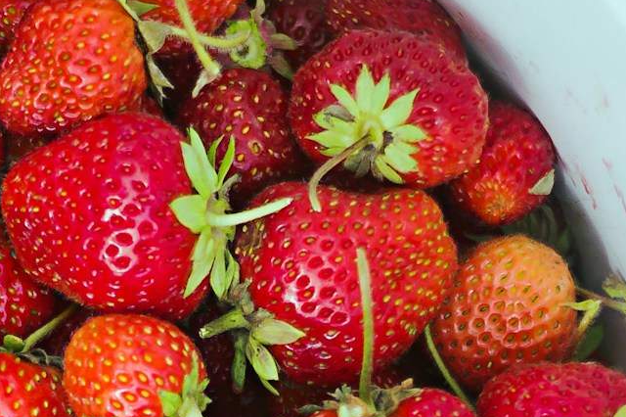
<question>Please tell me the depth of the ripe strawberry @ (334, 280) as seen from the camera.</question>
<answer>I'd estimate 43.3 centimetres.</answer>
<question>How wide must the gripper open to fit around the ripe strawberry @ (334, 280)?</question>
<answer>Looks like 3.2 centimetres.</answer>
